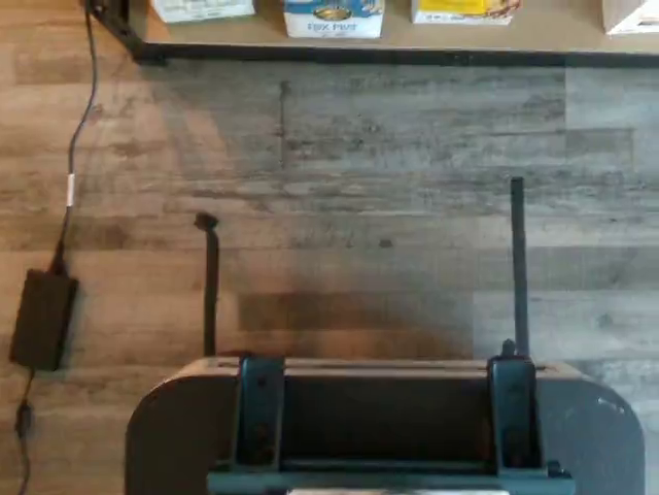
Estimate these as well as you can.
How far into the scene is point (144,178), counting from the camera? Reply in plain English.
Seen from the camera, point (144,178) lies at a depth of 0.938m.

Let me know the depth of point (55,398). Reply in plain English.
Point (55,398) lies at roughly 0.943m from the camera.

Depth of point (547,116) from the viewer? Reply in plain English.
The estimated depth of point (547,116) from the camera is 0.924m.

How far is point (81,395) from me, looking through this camera? Reply in plain English.
Relative to the camera, point (81,395) sits at a depth of 0.942m.

Estimate the distance from the camera to point (351,417). Reply in plain English.
In camera coordinates, point (351,417) has a depth of 0.612m.

Please report the distance between the lens and point (38,183). Reply in plain English.
Point (38,183) has a depth from the camera of 0.942m.

